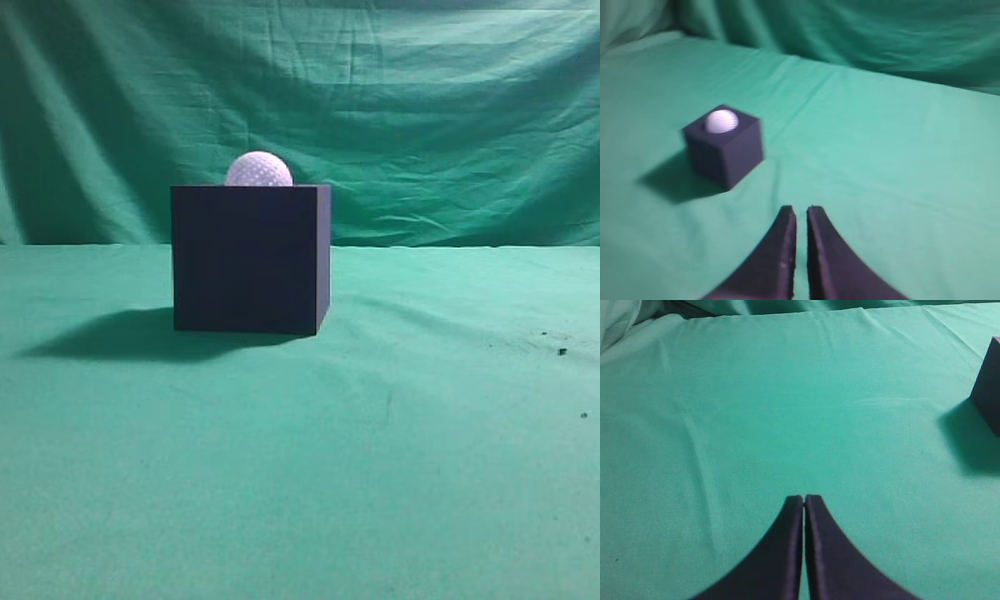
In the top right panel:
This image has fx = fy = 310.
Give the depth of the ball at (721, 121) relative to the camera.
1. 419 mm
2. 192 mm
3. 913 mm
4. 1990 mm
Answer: 1.
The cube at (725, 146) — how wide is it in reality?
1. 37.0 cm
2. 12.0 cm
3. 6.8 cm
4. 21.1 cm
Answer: 2.
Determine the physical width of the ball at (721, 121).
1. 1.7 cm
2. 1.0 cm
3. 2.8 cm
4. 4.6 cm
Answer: 4.
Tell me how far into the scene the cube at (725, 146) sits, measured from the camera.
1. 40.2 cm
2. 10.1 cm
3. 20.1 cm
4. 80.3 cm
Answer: 1.
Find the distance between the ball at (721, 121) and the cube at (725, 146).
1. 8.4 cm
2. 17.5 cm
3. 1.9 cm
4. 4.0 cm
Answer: 4.
